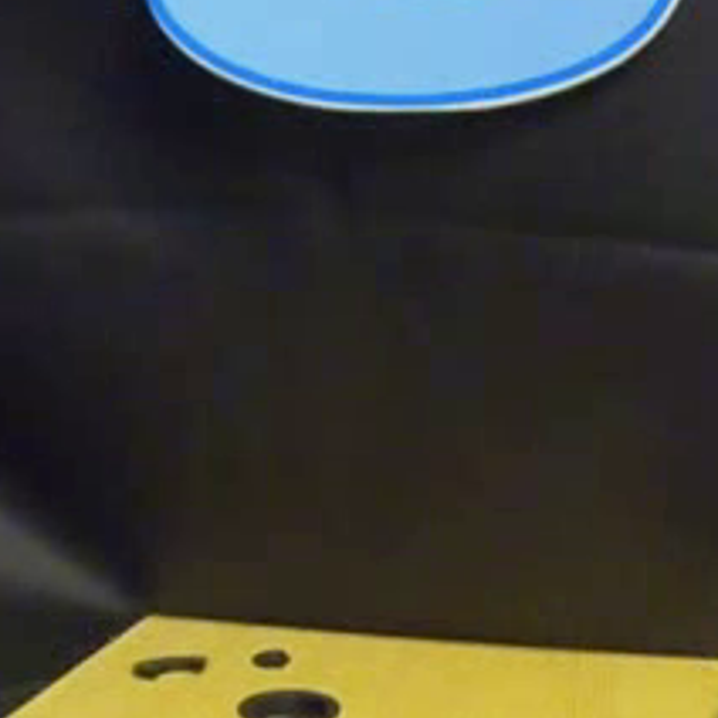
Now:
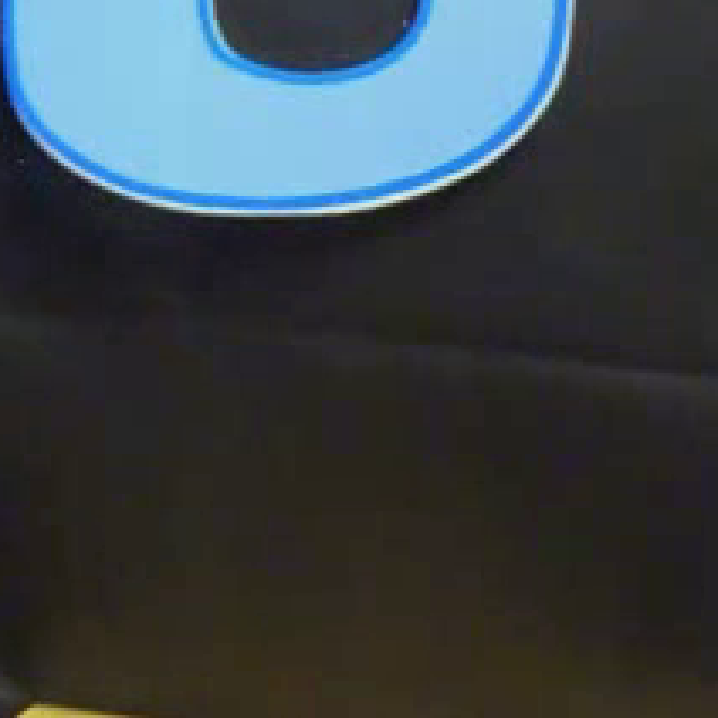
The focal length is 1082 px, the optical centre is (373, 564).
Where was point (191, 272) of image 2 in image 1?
[323, 172]
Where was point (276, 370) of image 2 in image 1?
[412, 266]
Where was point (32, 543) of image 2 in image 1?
[160, 445]
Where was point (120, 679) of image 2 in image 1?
[243, 582]
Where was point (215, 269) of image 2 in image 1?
[347, 169]
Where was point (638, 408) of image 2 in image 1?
out of view
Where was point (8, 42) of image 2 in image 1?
out of view
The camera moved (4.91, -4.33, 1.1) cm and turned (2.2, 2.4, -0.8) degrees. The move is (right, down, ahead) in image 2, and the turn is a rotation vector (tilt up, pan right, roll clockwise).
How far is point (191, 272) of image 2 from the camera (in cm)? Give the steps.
Same point in image 1: (323, 172)
Lens distortion: too large to triangulate
Depth by eye ~ 52.6 cm
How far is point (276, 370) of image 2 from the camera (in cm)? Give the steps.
Same point in image 1: (412, 266)
Lens distortion: too large to triangulate
Depth by eye ~ 54.5 cm
